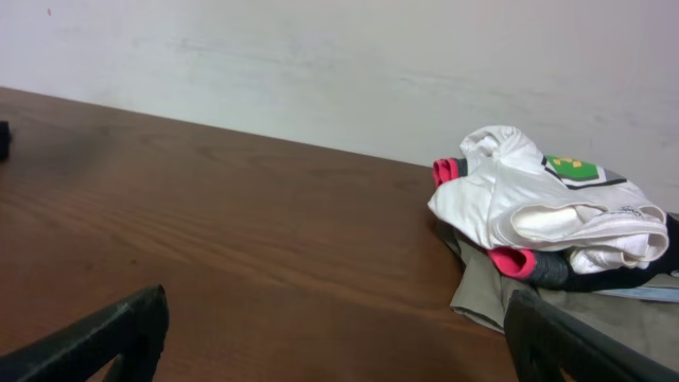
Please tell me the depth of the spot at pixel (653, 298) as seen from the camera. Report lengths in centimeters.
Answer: 31.0 cm.
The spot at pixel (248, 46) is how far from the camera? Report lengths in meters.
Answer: 0.587 m.
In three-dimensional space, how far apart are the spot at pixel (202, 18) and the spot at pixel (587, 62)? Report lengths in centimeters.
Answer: 60.5 cm.
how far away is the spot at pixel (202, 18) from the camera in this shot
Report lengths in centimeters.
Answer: 58.2 cm.
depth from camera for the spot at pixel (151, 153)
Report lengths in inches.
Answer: 21.5 in.
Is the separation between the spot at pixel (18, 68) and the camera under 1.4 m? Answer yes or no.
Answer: Yes.
